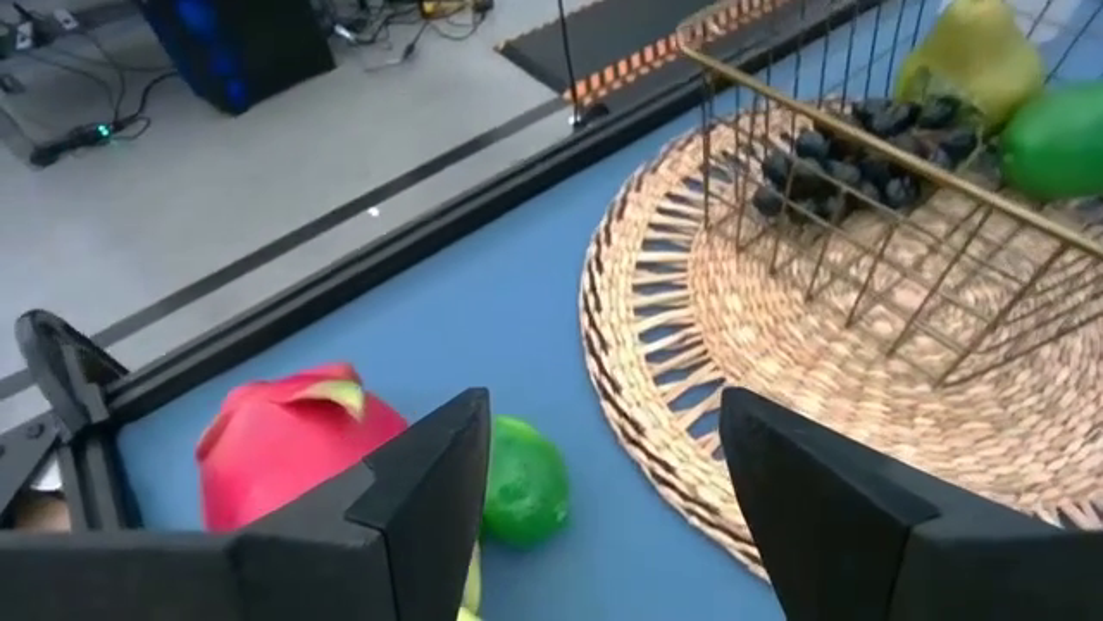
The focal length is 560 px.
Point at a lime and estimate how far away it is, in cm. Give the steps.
Location: (1053, 140)
Edge pixels: (1051, 88), (1051, 199)
Span in pixels = 199 - 88 = 111 px
Physical span ≈ 6.5 cm
Distance = focal length · physical span / span in pixels = 560 · 6.5 / 111 = 32.8 cm
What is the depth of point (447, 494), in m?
0.077
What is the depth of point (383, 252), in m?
0.362
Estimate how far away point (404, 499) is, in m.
0.063
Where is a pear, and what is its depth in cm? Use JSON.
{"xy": [974, 50], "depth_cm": 33.7}
